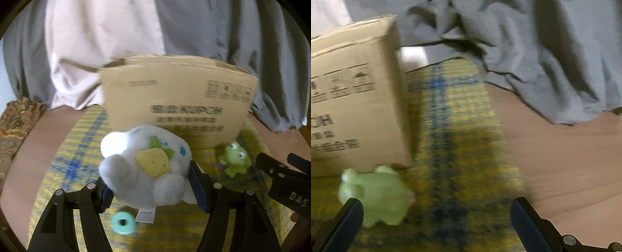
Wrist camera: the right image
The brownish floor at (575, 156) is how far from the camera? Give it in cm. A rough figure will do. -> The brownish floor at (575, 156) sits about 25 cm away.
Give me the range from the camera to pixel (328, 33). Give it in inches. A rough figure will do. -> 8 in, roughly.
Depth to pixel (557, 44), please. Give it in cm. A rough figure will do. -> The depth is 31 cm.
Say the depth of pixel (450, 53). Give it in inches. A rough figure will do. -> 18 in.
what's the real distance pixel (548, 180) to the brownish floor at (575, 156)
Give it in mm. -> About 71 mm.
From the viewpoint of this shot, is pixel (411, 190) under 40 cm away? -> yes
